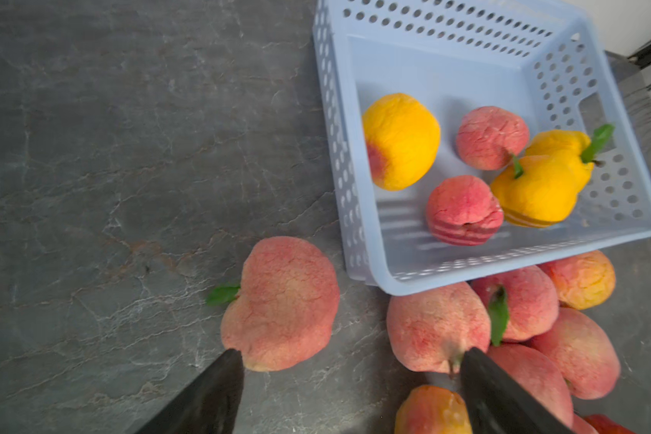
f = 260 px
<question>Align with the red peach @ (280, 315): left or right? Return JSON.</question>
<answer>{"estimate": "left"}</answer>
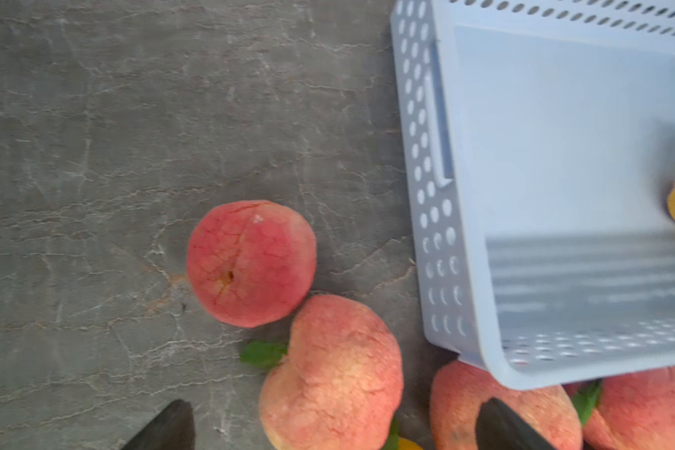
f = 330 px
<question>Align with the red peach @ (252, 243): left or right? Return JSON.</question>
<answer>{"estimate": "left"}</answer>
